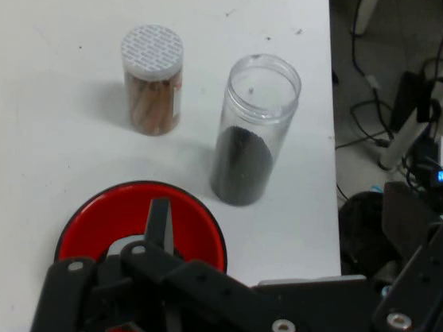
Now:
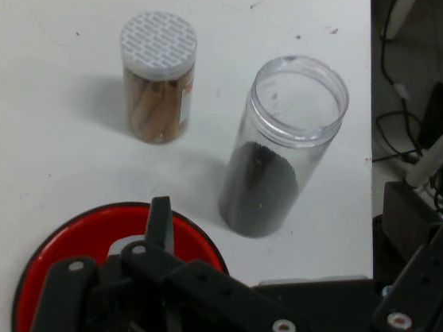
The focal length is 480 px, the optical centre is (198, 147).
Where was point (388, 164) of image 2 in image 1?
[362, 148]
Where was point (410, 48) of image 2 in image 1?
[378, 41]
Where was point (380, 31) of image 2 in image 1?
[350, 27]
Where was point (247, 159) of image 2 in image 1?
[229, 140]
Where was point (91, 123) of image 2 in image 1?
[98, 122]
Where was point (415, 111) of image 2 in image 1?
[386, 99]
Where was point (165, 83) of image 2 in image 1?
[159, 83]
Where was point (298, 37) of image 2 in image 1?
[268, 39]
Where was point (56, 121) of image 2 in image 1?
[69, 121]
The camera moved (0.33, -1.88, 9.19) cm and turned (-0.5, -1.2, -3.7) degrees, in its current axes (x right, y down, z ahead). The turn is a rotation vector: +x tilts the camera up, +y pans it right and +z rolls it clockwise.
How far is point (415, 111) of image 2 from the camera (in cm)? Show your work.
Match in image 1: (386, 99)
Lens distortion: small
Without the rotation = (386, 99) rotated by (0.5, 1.2, 3.7) degrees = (401, 107)
Parallax in x = 401 - 415 = -14 px
Pixels from centre = 401 - 198 = 203 px
Depth = (focal length · move right - pixels from centre · move ahead) / parallax = (480 · 0.33 - 203 · 9.19) / (-14) = (158.4 - 1865.57) / (-14) = -1707.17 / (-14) = 121.9 cm
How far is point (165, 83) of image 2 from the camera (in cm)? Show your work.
Match in image 1: (159, 83)
Lens distortion: small
Without the rotation = (159, 83) rotated by (0.5, 1.2, 3.7) degrees = (173, 77)
Parallax in x = 173 - 165 = 8 px, too small to triangulate
Depth ≈ 39.7 cm
